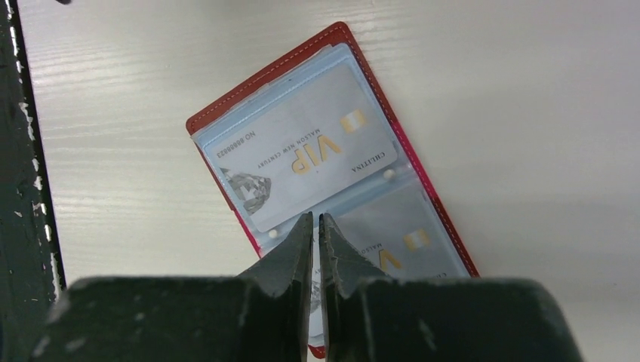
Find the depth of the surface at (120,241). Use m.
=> 0.209 m
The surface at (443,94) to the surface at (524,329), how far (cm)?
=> 14.7 cm
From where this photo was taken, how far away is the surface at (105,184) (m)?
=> 0.205 m
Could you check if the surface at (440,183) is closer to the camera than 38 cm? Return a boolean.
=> True
